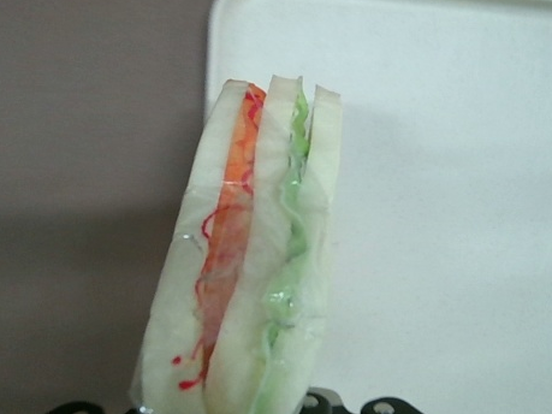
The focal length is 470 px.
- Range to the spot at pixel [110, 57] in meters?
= 0.239
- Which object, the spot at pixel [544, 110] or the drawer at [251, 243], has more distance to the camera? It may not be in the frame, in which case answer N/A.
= N/A
